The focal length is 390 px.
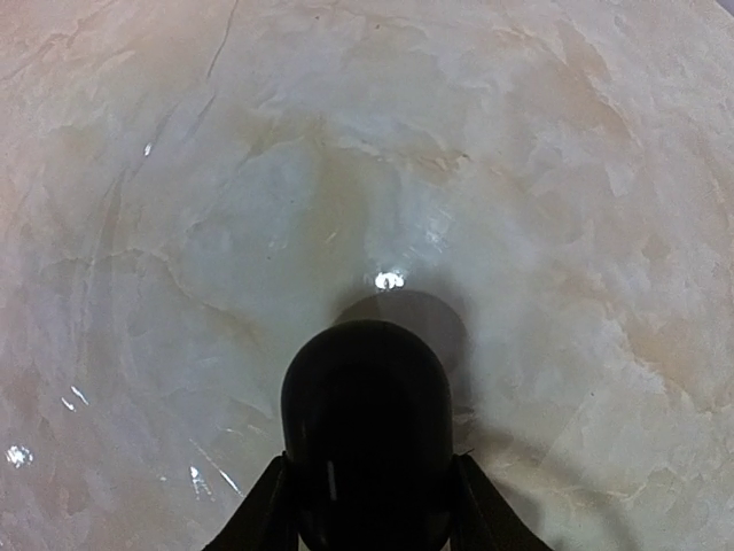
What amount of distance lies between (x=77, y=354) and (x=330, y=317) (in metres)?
0.093

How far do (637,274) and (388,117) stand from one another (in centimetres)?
9.0

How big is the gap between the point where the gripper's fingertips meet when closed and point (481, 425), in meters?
0.032

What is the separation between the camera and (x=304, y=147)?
4.38 inches

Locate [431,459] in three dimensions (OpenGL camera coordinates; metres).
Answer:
(0.014, -0.041, -0.079)

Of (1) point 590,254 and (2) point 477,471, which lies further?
(1) point 590,254

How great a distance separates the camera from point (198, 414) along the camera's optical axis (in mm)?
104

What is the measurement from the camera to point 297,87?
0.114 m

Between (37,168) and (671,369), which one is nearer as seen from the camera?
(671,369)

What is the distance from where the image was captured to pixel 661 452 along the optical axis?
0.093 metres

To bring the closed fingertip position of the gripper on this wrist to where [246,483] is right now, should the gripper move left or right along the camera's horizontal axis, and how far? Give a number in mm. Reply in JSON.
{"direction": "left", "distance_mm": 38}

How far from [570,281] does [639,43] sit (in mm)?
105

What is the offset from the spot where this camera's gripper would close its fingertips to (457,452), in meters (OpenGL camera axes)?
(0.023, 0.004, -0.005)

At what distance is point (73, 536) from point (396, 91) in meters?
0.206

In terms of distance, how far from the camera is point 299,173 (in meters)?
0.110

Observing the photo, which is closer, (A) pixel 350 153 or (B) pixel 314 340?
(B) pixel 314 340

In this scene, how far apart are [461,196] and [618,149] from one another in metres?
0.058

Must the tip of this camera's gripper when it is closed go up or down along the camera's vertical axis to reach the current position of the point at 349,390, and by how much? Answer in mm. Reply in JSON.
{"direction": "up", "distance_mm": 28}

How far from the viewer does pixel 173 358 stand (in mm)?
106

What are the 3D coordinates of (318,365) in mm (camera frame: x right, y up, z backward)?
(-11, -20, -84)

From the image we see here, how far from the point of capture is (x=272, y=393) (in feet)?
0.339

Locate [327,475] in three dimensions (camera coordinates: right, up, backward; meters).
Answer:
(-0.009, -0.044, -0.077)

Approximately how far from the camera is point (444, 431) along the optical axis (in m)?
0.083

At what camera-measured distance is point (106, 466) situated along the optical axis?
0.340ft

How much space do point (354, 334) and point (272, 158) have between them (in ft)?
0.196
